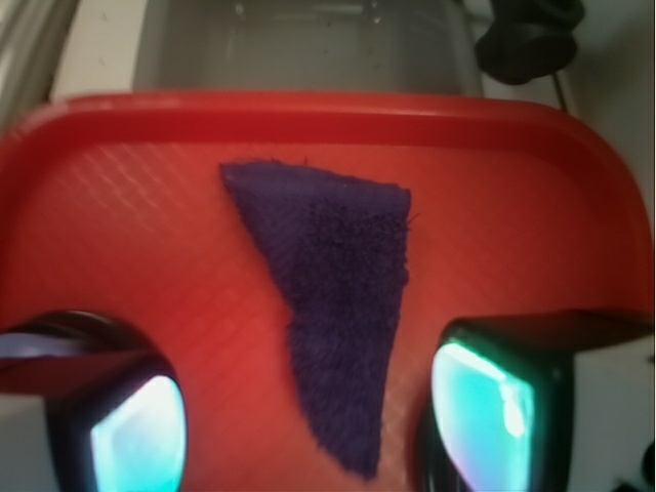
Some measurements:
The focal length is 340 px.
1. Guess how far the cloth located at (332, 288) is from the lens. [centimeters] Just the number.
11.7
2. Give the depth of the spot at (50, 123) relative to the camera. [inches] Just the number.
5.4
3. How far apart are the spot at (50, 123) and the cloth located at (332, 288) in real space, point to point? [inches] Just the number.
5.5
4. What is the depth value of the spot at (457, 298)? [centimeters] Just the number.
13.8
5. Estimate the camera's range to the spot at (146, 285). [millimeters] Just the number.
133
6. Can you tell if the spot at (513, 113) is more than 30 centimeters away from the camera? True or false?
False.
